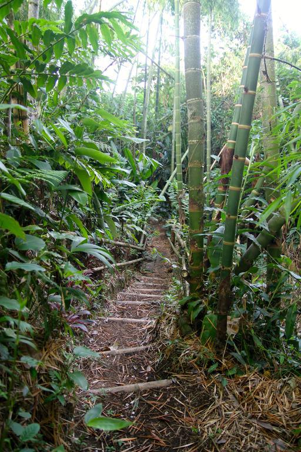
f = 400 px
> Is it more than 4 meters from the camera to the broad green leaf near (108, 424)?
no
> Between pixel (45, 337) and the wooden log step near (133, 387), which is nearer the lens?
pixel (45, 337)
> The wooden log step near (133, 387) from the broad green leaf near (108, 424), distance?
1.03 meters
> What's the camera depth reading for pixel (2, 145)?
3.06 meters
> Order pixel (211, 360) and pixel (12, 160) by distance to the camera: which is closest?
pixel (12, 160)
